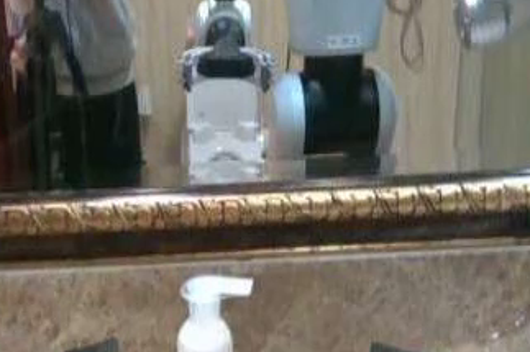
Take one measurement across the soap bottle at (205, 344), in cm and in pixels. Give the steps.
Physical span ≈ 3.7 cm
Opposite edges: (177, 342), (232, 347)
Span in the image = sqrt((232 - 177)^2 + (347 - 342)^2) = 55 px
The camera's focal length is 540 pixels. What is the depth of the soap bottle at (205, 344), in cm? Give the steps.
Distance = focal length * physical span / span in the image = 540 * 3.7 / 55 = 36.3 cm
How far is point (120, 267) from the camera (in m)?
0.437
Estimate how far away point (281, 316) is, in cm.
44.8
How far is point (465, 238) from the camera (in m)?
0.434
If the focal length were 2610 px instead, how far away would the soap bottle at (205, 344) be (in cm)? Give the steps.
Distance = focal length * physical span / span in the image = 2610 * 3.7 / 55 = 175.6 cm
